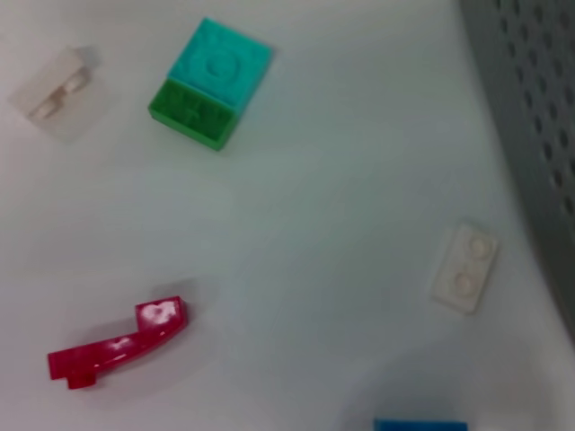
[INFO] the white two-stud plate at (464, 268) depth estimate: 21 centimeters
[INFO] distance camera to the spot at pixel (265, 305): 21 centimeters
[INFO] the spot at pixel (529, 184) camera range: 21 centimeters
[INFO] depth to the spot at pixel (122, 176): 22 centimeters
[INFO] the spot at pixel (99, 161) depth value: 23 centimeters
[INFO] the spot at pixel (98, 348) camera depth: 19 centimeters
